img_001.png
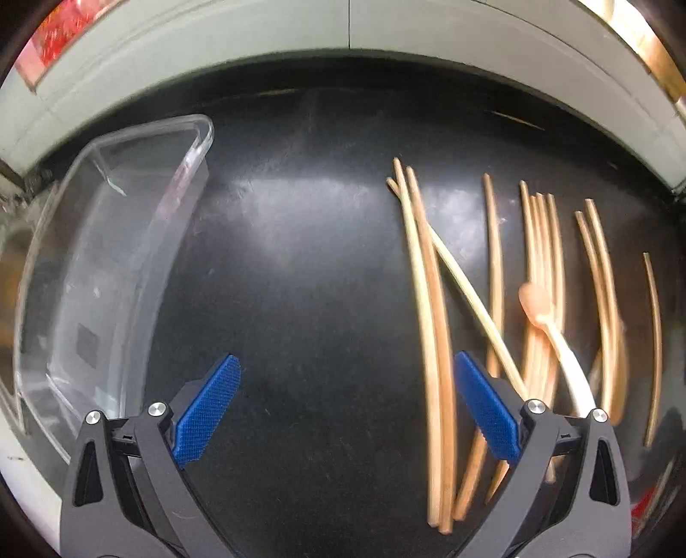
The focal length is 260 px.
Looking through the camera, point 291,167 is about 171 mm away.
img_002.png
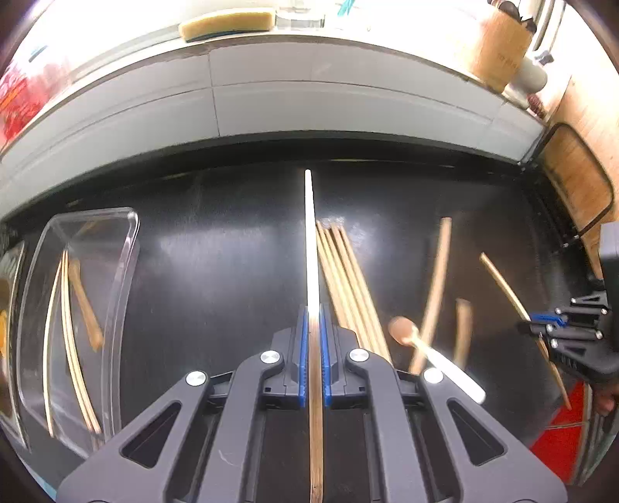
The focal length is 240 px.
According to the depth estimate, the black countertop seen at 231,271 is 231 mm from the camera.
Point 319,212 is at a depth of 278 mm.
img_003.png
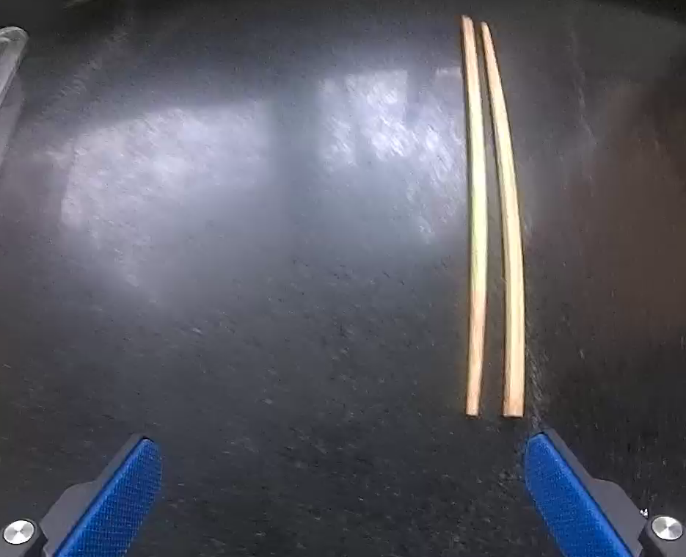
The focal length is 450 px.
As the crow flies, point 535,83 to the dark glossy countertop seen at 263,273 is 209 mm.
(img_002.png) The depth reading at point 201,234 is 246 mm.
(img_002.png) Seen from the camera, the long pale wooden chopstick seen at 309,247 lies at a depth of 157 mm.
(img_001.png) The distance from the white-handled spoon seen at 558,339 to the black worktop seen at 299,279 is 165 mm.
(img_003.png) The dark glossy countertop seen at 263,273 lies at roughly 189 mm from the camera.
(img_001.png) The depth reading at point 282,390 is 130 mm.
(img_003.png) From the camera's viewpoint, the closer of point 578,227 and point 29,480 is point 29,480.
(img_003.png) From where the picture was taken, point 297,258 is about 193 mm away.
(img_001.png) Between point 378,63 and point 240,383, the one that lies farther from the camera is point 378,63.
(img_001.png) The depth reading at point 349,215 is 158 mm.
